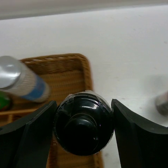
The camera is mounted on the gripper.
From the lens, the black-capped bottle at <83, 126> is about 11.2 cm away.
From the lens, the spot at <64, 9> is about 47.4 cm away.
The distance of the black-capped bottle at <83, 126> from the spot at <64, 9> is about 47.0 cm.
Relative to the camera, the spot at <66, 61> sits at a depth of 34.6 cm.
The Euclidean distance from the spot at <66, 61> to the spot at <119, 42> measures 17.1 cm.
As the crow flies, the spot at <100, 18> to the spot at <9, 21> is 31.1 cm.
From the lens, the spot at <9, 21> is about 47.8 cm away.
Going straight from the spot at <34, 157> to the spot at <60, 79> covers 29.2 cm.
